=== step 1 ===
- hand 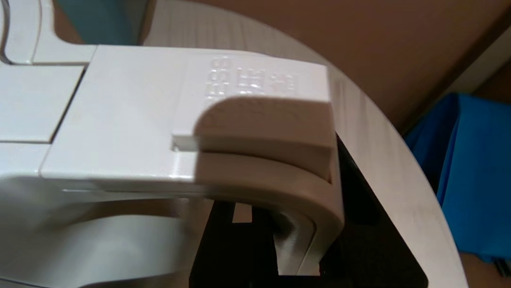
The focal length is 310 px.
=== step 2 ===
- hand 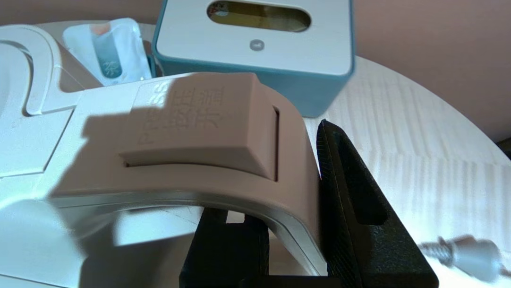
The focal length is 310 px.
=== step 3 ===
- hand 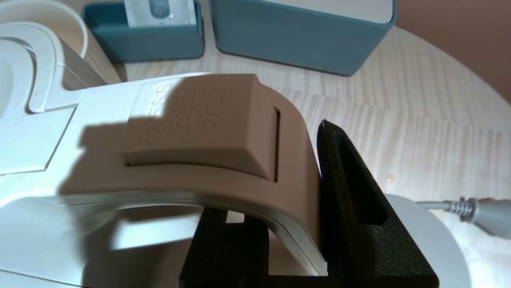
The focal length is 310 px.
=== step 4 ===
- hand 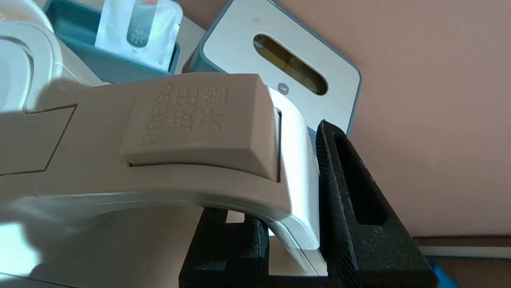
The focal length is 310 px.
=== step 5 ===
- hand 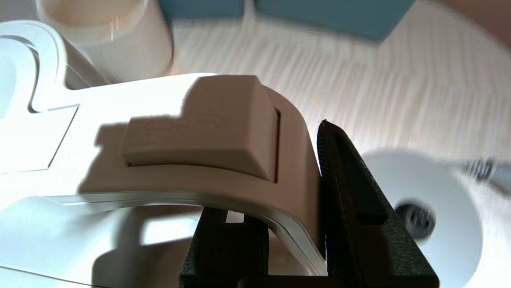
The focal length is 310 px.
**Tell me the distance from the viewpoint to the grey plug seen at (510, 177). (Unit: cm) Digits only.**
28.6

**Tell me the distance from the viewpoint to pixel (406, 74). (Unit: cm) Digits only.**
33.8

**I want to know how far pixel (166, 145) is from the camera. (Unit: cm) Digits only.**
6.9

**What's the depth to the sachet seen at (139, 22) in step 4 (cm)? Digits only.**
28.9

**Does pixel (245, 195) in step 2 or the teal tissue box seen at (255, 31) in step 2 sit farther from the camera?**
teal tissue box seen at (255, 31) in step 2

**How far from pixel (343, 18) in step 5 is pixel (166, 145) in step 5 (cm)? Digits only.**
31.5

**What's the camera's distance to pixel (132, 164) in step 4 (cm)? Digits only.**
7.6

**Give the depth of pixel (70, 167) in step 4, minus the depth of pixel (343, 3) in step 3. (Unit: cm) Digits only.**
-17.7

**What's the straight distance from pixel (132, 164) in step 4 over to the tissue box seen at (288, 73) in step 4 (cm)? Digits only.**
23.9

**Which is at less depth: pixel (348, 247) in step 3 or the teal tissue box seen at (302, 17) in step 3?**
pixel (348, 247) in step 3

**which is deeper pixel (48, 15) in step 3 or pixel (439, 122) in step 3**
pixel (439, 122) in step 3

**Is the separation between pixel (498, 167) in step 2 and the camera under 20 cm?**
no

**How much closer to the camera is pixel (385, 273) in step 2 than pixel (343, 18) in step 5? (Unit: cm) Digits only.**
26.1

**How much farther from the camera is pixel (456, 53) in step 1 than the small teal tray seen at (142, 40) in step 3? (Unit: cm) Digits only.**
18.4

